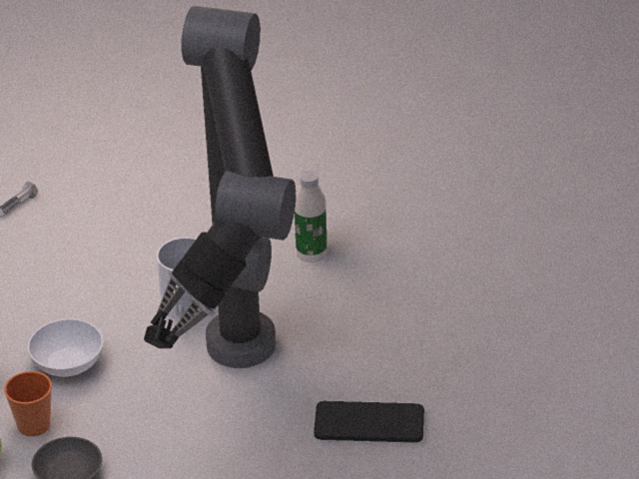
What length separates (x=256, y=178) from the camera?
109.04 inches

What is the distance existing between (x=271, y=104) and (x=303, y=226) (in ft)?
1.484

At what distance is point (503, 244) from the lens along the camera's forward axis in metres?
3.419

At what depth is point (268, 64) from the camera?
3840 millimetres

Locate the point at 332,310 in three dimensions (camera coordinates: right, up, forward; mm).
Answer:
(21, -112, 3303)

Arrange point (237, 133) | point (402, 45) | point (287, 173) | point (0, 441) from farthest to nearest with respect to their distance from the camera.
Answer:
point (402, 45)
point (287, 173)
point (0, 441)
point (237, 133)

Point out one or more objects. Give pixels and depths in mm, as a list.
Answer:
- phone [368,421]: 3095 mm

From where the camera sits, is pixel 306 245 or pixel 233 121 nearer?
pixel 233 121

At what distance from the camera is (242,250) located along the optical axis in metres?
2.774

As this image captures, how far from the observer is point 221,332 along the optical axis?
3207 mm

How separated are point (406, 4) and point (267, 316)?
0.966m

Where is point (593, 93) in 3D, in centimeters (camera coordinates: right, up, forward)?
(48.9, 26.1, 374.3)

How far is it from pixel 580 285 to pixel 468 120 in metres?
0.479

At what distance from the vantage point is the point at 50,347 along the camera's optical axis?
3.237 meters

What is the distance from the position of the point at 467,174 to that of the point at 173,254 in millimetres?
564

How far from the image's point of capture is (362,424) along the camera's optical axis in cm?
309.0

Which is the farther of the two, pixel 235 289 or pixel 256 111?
pixel 235 289

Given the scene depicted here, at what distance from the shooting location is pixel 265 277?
314.2 centimetres
